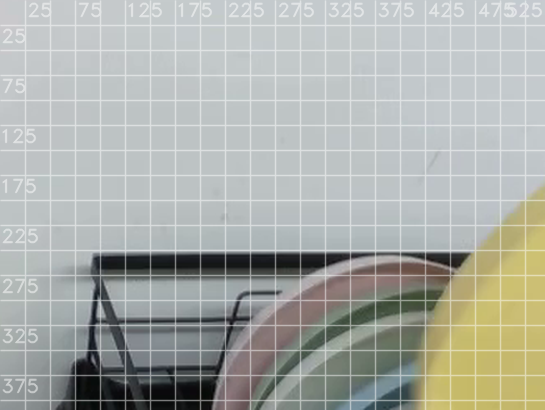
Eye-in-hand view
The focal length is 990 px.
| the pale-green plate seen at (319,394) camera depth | 51.2cm |
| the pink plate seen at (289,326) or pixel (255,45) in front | the pink plate seen at (289,326) |
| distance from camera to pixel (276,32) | 65.4cm |
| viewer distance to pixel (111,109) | 63.6cm |
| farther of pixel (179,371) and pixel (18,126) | pixel (179,371) |
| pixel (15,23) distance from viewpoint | 58.8cm |
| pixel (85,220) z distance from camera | 66.5cm |
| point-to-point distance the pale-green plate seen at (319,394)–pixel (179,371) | 25.4cm |
